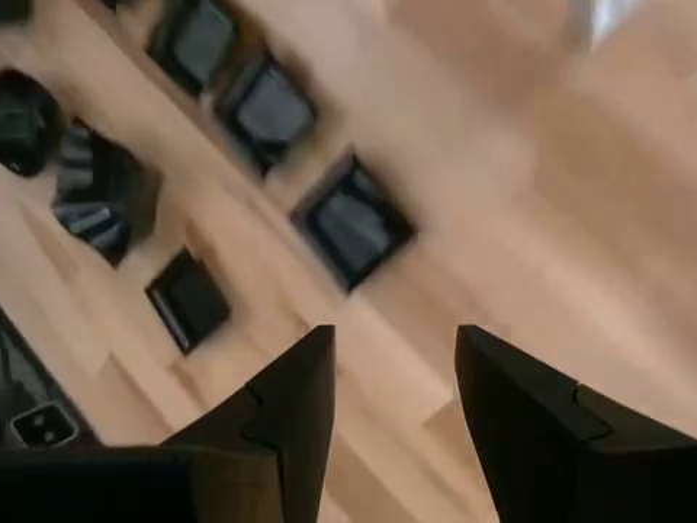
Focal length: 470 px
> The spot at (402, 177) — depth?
Approx. 266 millimetres
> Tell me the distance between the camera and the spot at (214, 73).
Approx. 314 millimetres
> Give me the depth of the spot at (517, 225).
Approx. 241 millimetres
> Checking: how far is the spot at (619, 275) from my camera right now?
Approx. 222 millimetres
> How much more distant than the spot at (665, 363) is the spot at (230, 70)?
Approx. 89 millimetres
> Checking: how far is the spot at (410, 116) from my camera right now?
Approx. 259 millimetres
